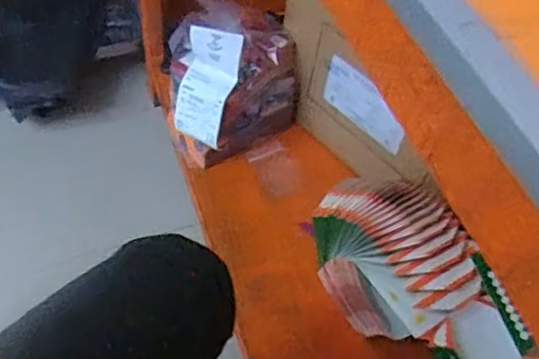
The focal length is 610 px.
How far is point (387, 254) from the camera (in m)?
0.73
